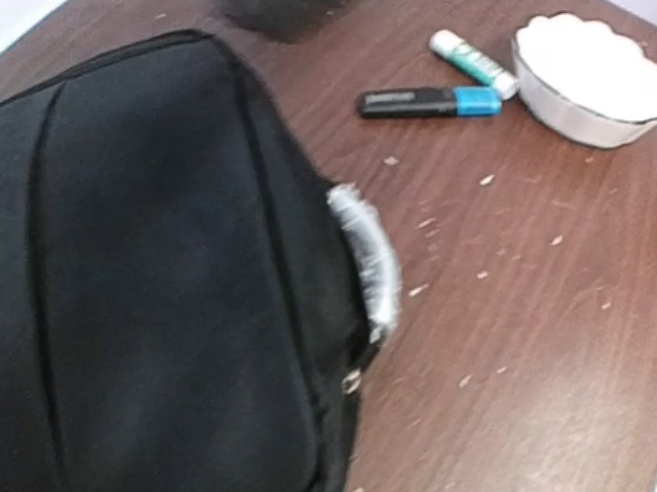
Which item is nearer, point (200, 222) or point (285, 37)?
point (285, 37)

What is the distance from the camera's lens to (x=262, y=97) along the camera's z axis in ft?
0.797

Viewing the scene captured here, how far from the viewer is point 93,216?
0.198 metres

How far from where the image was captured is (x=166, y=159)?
213 millimetres

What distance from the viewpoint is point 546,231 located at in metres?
0.312

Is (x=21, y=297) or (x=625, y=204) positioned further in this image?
(x=625, y=204)

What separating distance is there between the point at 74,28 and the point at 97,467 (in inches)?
18.85

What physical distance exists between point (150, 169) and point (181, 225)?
3.4cm

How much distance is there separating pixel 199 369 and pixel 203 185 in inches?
3.10

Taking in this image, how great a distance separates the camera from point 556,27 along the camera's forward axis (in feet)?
1.205

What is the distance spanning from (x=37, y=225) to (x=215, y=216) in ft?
0.273

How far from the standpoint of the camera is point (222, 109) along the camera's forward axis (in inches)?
9.06

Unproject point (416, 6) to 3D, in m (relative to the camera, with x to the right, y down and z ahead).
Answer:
(0.084, -0.239, 0.448)

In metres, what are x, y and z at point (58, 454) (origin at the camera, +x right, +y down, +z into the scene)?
(-0.103, 0.076, 0.156)

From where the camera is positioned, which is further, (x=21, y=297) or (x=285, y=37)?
(x=21, y=297)

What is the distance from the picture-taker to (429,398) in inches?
10.14

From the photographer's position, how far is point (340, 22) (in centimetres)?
43.2

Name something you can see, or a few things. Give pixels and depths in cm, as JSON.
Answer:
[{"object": "bag", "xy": [87, 329], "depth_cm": 17.7}]
